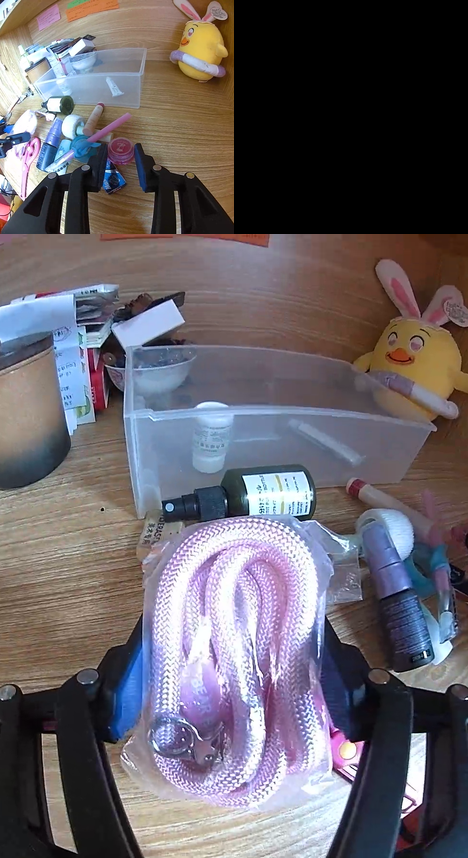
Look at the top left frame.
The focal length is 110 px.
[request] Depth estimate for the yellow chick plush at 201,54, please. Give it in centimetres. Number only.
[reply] 16.1
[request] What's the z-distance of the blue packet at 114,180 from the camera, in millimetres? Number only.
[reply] 118
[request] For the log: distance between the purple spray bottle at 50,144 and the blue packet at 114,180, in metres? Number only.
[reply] 0.106
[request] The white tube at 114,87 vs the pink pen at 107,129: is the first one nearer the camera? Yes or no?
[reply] no
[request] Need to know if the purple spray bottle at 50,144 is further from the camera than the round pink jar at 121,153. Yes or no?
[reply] yes
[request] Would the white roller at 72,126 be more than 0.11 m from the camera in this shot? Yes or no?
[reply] yes
